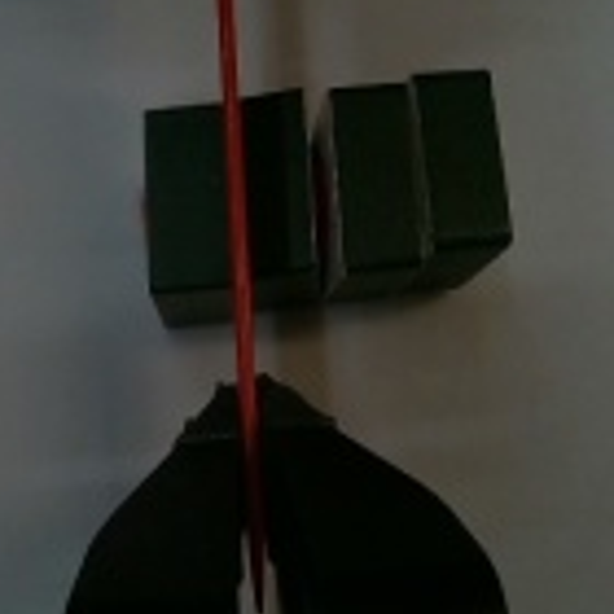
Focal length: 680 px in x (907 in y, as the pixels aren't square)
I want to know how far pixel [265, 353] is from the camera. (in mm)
210

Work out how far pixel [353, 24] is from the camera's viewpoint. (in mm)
233

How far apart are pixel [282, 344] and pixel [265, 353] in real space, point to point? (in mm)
6

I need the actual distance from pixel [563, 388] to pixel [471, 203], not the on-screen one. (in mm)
73

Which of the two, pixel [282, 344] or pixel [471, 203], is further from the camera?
pixel [282, 344]

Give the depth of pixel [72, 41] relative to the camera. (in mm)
223

